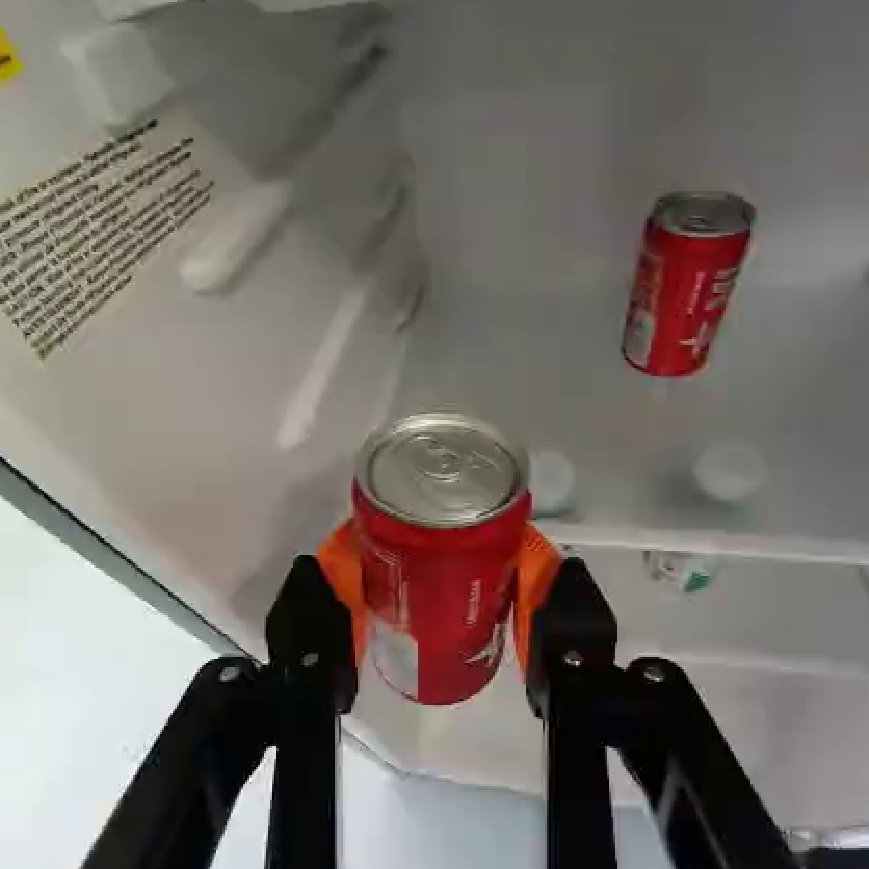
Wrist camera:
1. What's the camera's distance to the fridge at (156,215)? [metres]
0.154 metres
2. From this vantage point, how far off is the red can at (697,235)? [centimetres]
27.5 centimetres
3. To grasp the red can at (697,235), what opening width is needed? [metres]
0.055 metres
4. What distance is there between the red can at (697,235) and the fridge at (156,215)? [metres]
0.265 metres
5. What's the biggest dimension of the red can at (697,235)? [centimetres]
10.9 centimetres
